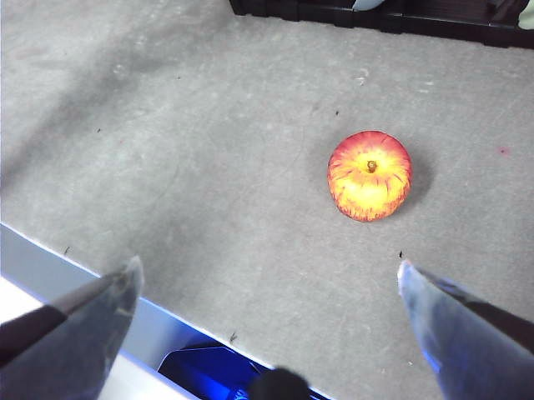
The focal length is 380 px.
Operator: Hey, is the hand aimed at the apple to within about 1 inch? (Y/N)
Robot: N
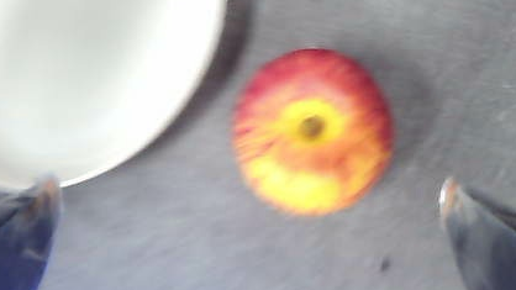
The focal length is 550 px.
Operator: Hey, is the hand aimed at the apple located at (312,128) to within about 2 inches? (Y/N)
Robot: Y
